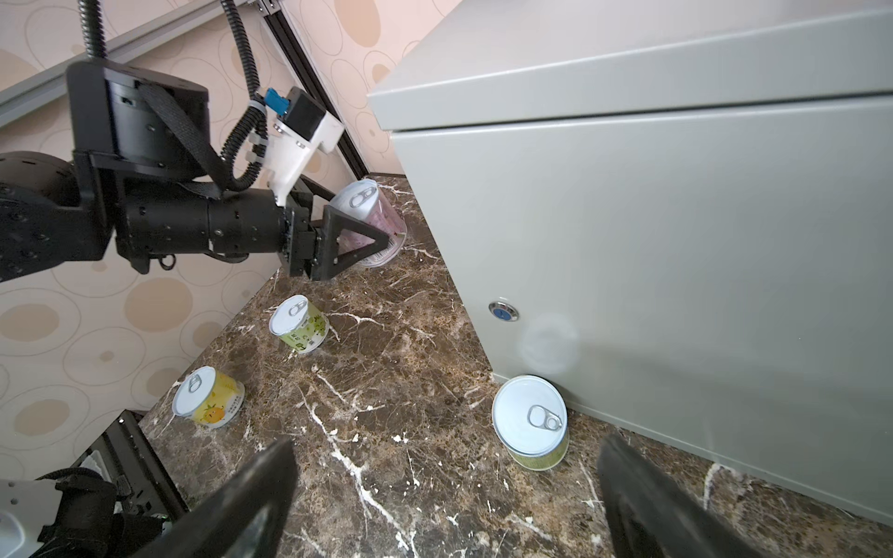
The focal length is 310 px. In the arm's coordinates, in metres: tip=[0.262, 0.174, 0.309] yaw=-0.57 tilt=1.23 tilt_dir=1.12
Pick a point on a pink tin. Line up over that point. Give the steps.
Pink tin: at (388, 217)
Where the gripper would land: (539, 543)
Offset right in the image ≈ -0.090 m
Offset up in the image ≈ 0.250 m
Image right, in the arm's axes = (cos(yaw), sin(yaw)) = (cos(-0.57), sin(-0.57)) = (0.842, -0.540)
Image up, in the arm's axes = (-sin(yaw), cos(yaw)) = (0.540, 0.842)
Move = offset right × image right + offset up × image up = -0.090 × (0.842, -0.540) + 0.250 × (0.540, 0.842) = (0.059, 0.259) m
Target = tip + move = (0.262, 0.174) + (0.059, 0.259) = (0.321, 0.433) m
Distance to move = √(0.059² + 0.259²) = 0.266 m
Lined up before the move (within 0.02 m)? 0.266 ≥ 0.02, so no
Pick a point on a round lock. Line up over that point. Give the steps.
Round lock: at (502, 312)
Where the gripper would land: (539, 543)
Offset right in the image ≈ 0.013 m (measured parallel to the ground, though from here the point appears left of the landing spot)
Offset up in the image ≈ 0.131 m
Image right, in the arm's axes = (cos(yaw), sin(yaw)) = (cos(-0.57), sin(-0.57)) = (0.842, -0.540)
Image up, in the arm's axes = (-sin(yaw), cos(yaw)) = (0.540, 0.842)
Move = offset right × image right + offset up × image up = 0.013 × (0.842, -0.540) + 0.131 × (0.540, 0.842) = (0.082, 0.103) m
Target = tip + move = (0.262, 0.174) + (0.082, 0.103) = (0.344, 0.277) m
Distance to move = √(0.082² + 0.103²) = 0.132 m
Lined up before the move (within 0.02 m)? 0.132 ≥ 0.02, so no
